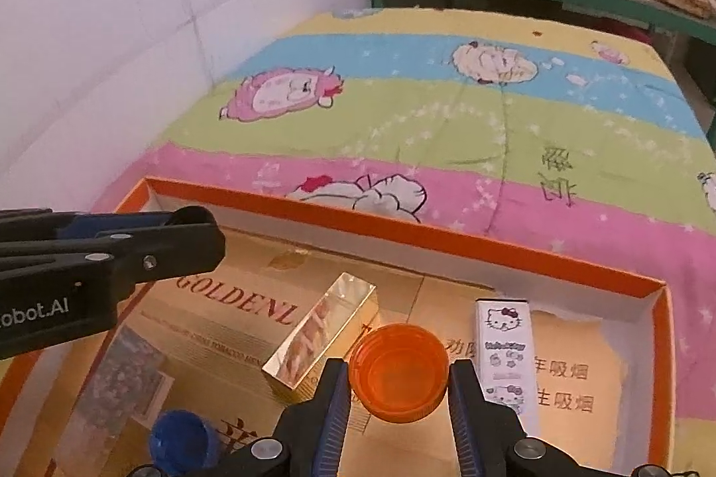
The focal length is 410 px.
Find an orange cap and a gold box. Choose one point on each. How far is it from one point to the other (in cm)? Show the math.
Orange cap: pixel (398, 381), depth ≈ 12.2 cm
Gold box: pixel (321, 338), depth ≈ 16.0 cm
Gap in the image plane ≈ 3.2 cm
Depth gap = 16.0 - 12.2 = 3.8 cm
Straight-line distance = √(gap in the image plane² + depth gap²) = √(3.2² + 3.8²) = 5.0 cm
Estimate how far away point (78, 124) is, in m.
0.244
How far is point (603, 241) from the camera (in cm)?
21.2
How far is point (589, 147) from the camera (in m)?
0.269
